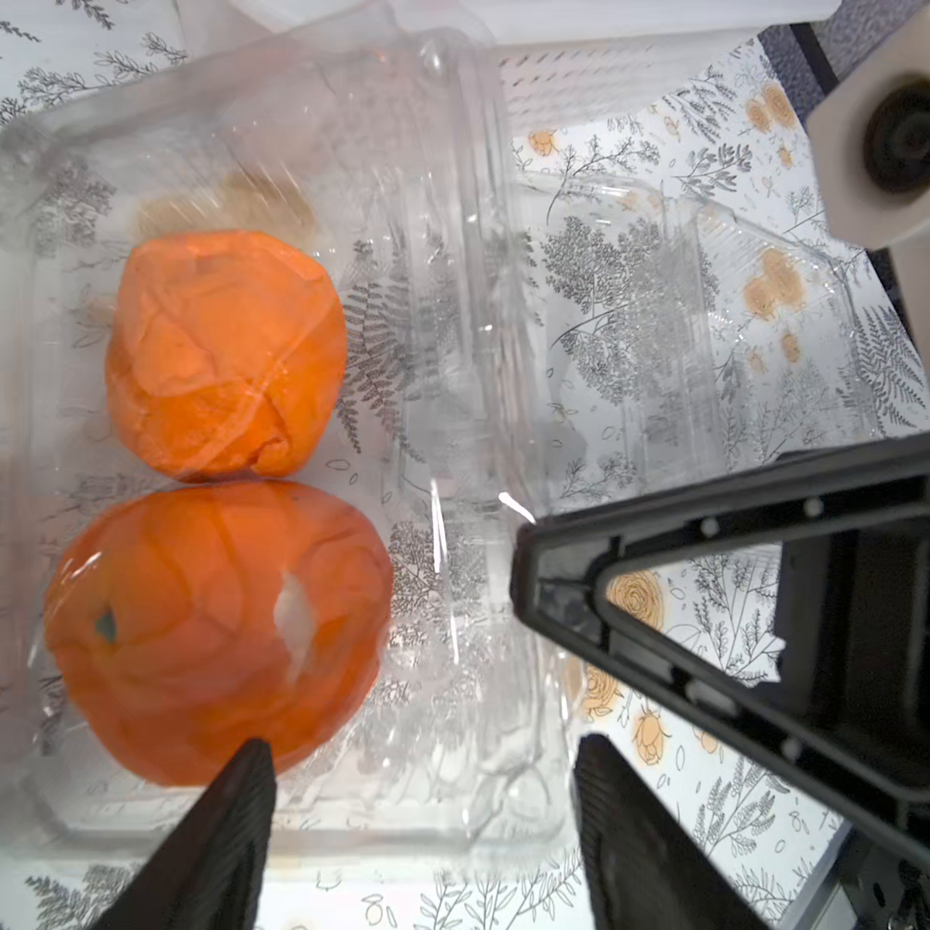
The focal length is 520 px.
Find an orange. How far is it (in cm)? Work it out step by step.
Position in the image: (226, 359)
Edge pixels: (107, 355), (346, 355)
Apparent size = 346 - 107 = 239 px
Real size ≈ 6.2 cm
Depth = focal length × real size / apparent size = 520 × 6.2 / 239 = 13.5 cm
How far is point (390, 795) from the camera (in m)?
0.19
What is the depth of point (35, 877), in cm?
14.5
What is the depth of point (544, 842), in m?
0.21
